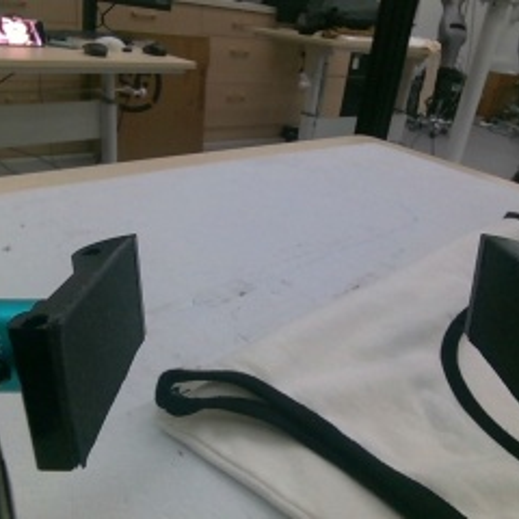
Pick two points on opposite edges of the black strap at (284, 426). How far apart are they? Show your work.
Physical size ~ 11.4 cm
Endpoints: (164, 374), (431, 491)
Apparent size = sqrt((431 - 164)**2 + (491 - 374)**2) = 292 px
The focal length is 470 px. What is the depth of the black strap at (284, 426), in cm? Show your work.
Depth = focal length * physical size / apparent size = 470 * 11.4 / 292 = 18.3 cm
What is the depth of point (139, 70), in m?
1.451
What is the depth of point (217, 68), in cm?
258.5
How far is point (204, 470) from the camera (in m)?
0.170
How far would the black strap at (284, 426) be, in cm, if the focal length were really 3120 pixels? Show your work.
Depth = focal length * physical size / apparent size = 3120 * 11.4 / 292 = 121.8 cm
